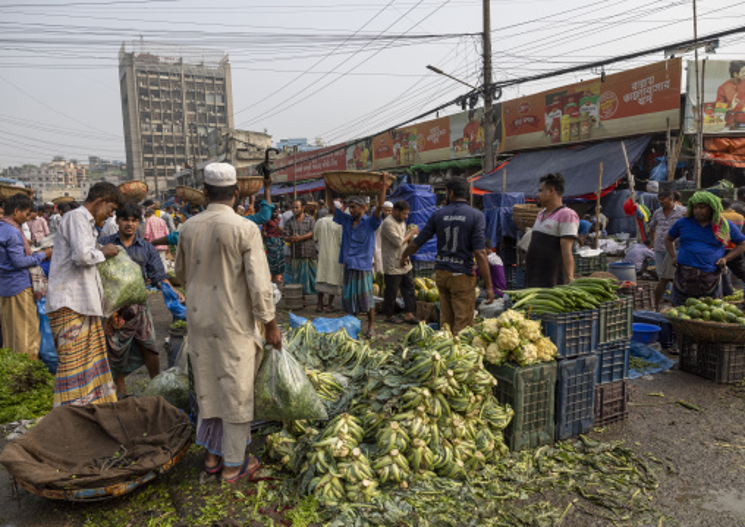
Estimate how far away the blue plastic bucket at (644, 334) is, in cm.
619.9
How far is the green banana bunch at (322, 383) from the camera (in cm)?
386.5
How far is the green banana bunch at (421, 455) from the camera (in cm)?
326.6
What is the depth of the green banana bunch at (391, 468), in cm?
315.8
